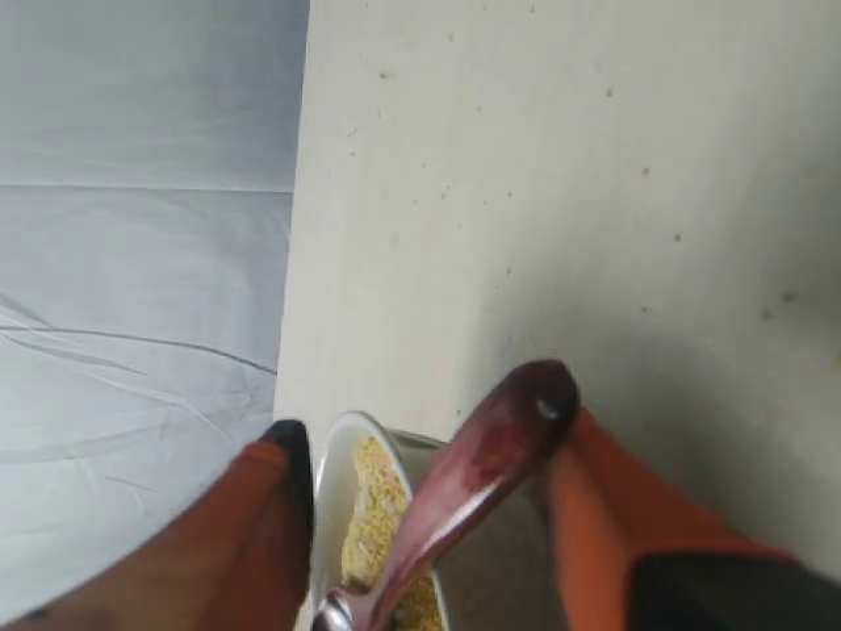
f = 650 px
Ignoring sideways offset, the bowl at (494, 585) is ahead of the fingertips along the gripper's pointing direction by 12 millimetres.
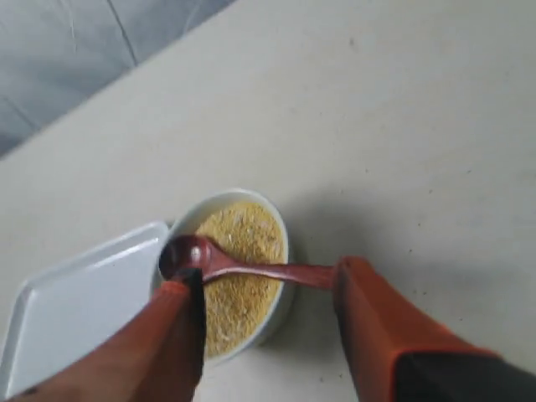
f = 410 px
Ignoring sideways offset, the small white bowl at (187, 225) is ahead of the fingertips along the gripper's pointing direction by 204 millimetres.
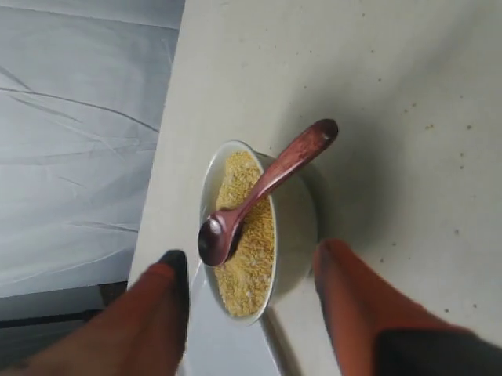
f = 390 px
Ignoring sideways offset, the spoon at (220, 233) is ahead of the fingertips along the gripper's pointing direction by 147 millimetres.
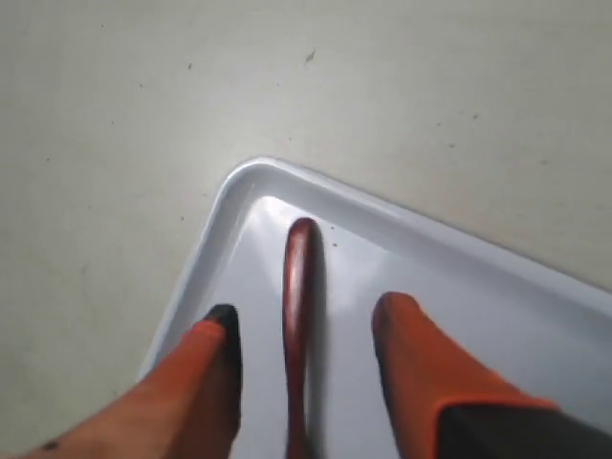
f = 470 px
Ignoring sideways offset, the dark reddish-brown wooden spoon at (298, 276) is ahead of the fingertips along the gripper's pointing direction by 83 millimetres.
